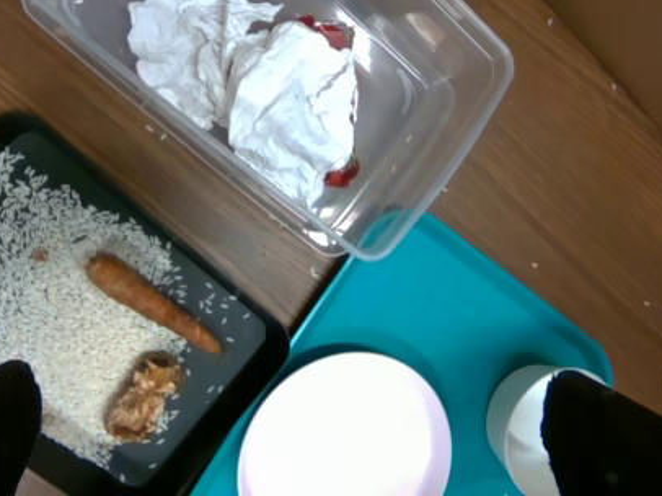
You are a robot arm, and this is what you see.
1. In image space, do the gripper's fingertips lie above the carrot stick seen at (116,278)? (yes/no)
no
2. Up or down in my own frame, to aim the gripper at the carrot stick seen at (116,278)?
down
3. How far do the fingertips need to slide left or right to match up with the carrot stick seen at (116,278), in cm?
left 12.9
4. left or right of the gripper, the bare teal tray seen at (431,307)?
right
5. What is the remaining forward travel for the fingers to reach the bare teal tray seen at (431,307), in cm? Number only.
31.5
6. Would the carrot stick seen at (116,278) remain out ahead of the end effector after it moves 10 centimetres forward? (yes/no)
yes
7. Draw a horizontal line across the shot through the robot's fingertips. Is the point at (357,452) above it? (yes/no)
no
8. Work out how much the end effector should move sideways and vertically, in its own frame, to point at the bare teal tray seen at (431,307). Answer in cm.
right 12.2, down 21.9
